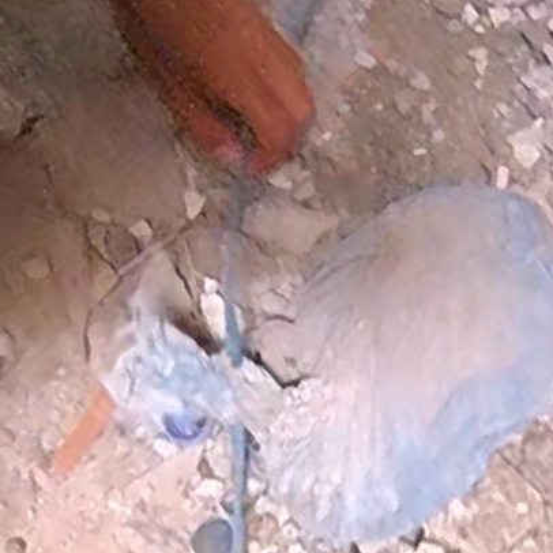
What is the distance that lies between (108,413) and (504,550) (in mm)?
261

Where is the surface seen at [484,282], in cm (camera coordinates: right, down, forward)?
(10.9, 0.3, 44.3)

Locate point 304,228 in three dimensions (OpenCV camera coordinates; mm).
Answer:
(19, -33, 583)

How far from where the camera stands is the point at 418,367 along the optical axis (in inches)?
17.47

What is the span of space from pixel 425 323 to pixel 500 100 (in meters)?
0.21

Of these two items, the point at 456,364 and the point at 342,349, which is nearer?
the point at 456,364

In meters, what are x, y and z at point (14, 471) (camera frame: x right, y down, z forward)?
(-0.160, 0.120, 0.554)

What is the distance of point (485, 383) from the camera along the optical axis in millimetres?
420

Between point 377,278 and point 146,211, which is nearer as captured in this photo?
point 377,278

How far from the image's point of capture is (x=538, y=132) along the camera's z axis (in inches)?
22.10

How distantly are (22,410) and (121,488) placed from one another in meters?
0.09

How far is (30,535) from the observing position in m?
0.54

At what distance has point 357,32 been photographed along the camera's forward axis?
0.62 metres

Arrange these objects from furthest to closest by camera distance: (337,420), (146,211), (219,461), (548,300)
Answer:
(146,211) > (219,461) > (337,420) > (548,300)

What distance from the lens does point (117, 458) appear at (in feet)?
1.80

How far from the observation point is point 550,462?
46.0cm

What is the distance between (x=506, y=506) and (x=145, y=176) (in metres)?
0.33

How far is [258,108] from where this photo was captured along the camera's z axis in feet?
1.68

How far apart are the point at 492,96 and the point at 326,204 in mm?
141

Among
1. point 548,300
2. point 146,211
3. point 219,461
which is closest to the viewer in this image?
point 548,300

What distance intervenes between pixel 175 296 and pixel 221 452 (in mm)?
111

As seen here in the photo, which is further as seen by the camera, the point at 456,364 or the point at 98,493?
the point at 98,493

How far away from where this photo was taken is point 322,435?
0.48 m
